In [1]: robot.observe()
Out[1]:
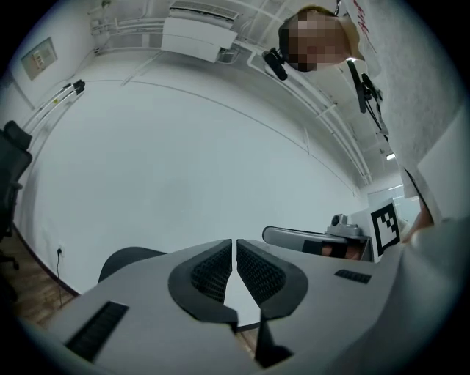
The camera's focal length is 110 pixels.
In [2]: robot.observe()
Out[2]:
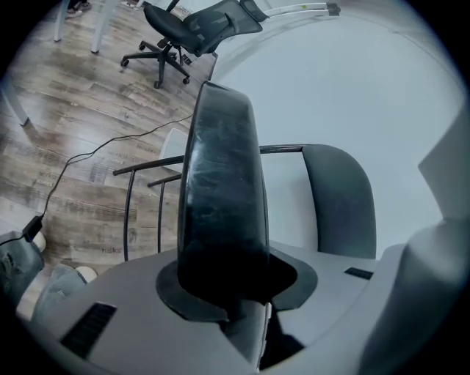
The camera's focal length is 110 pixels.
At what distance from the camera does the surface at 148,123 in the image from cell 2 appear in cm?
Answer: roughly 60.7 cm
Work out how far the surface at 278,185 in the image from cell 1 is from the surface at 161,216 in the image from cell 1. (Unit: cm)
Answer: roughly 103.8 cm
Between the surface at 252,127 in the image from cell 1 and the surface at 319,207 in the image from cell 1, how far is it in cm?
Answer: roughly 138.0 cm
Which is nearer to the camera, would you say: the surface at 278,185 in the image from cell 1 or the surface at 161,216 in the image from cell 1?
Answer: the surface at 161,216 in the image from cell 1
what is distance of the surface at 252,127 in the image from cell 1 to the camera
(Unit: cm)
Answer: roughly 115.2 cm
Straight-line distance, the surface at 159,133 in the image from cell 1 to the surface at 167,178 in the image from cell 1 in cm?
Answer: roughly 40.4 cm
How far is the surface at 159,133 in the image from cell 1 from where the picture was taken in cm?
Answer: roughly 74.1 cm
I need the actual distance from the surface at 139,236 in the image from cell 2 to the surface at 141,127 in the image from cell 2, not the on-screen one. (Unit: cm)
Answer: roughly 71.2 cm
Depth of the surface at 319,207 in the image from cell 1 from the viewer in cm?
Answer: roughly 131.1 cm
